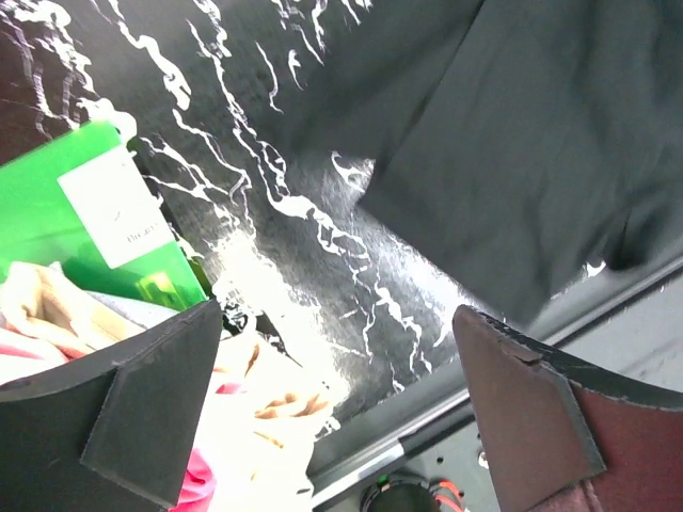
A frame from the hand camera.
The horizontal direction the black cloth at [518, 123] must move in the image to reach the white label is left.
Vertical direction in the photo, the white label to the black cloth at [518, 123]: up.
